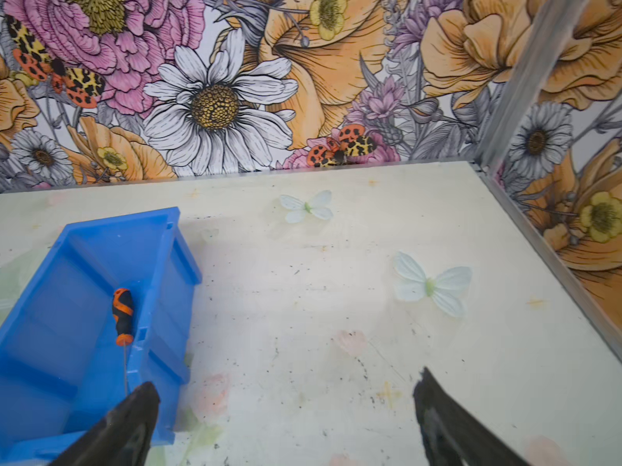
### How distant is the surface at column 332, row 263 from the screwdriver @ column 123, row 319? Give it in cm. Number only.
30.2

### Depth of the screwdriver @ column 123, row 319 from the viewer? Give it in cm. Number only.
32.4

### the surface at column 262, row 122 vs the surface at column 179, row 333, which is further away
surface at column 262, row 122

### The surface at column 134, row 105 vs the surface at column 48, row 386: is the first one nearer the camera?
No.

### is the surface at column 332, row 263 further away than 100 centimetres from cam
No.

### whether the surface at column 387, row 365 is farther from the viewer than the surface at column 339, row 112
No.

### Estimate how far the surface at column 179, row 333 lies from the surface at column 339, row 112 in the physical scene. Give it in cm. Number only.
47.2

